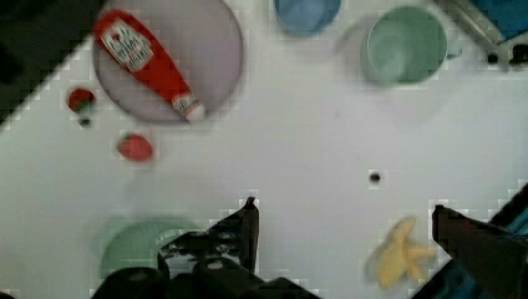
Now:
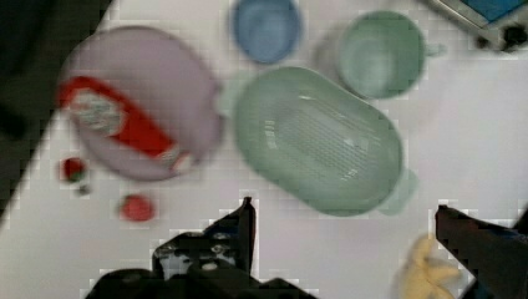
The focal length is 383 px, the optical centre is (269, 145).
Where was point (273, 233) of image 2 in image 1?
hidden
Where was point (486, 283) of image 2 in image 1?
on the gripper
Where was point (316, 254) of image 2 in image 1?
hidden
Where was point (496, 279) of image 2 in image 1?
on the gripper
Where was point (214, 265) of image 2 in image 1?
on the gripper
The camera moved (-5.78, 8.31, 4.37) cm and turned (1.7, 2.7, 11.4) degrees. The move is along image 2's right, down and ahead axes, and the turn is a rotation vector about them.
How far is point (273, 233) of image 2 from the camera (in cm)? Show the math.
Match in image 1: hidden, so can't triangulate
Depth ~ 61.5 cm
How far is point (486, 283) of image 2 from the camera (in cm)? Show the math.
Match in image 1: it moves with the camera, so can't triangulate
Depth ~ 13.4 cm
